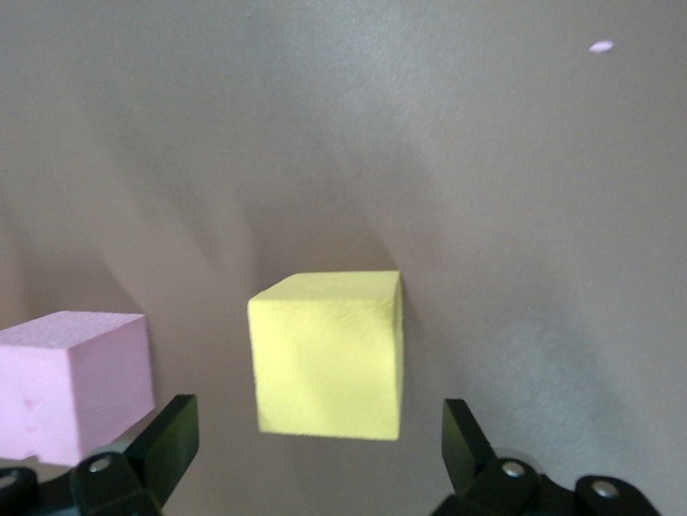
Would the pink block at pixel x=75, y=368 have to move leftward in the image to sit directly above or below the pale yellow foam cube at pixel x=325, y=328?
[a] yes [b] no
[b] no
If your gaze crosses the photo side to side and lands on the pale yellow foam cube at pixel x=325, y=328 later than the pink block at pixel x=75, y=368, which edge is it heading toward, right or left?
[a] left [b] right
[b] right
